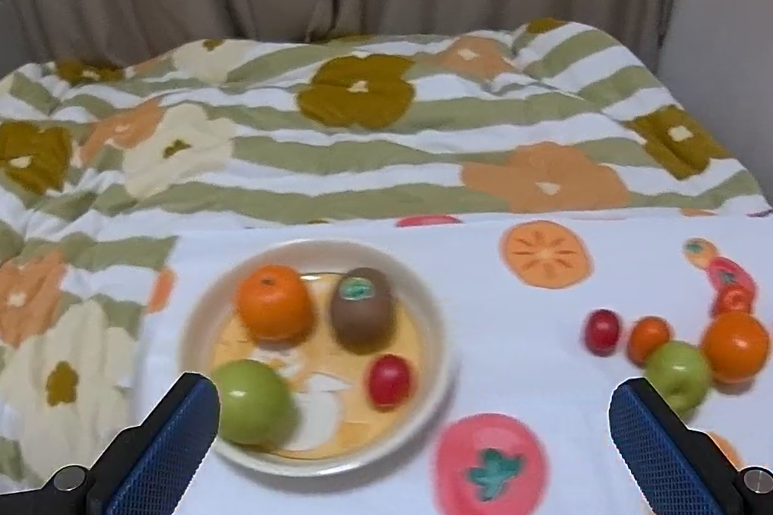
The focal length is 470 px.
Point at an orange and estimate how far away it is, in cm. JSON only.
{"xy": [272, 299], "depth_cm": 31.7}
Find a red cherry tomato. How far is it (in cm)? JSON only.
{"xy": [387, 379], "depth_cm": 29.2}
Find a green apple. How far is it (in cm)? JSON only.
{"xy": [677, 369], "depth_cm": 27.3}
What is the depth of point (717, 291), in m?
0.378
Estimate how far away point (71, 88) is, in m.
0.995
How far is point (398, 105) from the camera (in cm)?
90.2
